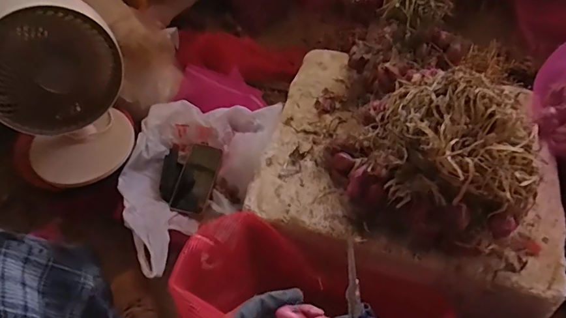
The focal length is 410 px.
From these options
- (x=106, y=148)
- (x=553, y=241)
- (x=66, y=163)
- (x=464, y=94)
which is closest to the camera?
(x=464, y=94)

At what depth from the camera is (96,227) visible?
3.381ft

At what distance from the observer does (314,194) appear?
2.037ft

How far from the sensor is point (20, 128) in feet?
2.357

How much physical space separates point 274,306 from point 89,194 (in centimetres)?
75.9

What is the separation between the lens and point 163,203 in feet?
2.958

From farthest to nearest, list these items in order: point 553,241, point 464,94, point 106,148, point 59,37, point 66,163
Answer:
point 106,148, point 66,163, point 59,37, point 553,241, point 464,94

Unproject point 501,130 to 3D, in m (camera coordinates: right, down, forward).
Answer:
(0.252, -0.033, 0.478)

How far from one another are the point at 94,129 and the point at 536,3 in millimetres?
1488

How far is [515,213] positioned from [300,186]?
28.8cm

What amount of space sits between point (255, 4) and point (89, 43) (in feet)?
2.304

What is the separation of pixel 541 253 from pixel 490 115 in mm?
234

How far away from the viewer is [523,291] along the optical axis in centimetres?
55.1

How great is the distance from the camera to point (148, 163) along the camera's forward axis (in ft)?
3.132

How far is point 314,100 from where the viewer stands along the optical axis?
733 mm

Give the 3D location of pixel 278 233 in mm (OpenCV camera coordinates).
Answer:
(-6, 108, 603)

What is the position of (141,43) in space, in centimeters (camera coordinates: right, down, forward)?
(-31.5, -25.7, 92.0)

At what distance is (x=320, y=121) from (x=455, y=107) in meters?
0.264

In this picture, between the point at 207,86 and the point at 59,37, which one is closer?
the point at 59,37

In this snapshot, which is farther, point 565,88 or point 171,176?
point 171,176

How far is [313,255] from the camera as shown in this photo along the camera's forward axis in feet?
1.943

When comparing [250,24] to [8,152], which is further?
[250,24]

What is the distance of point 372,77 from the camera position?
692mm
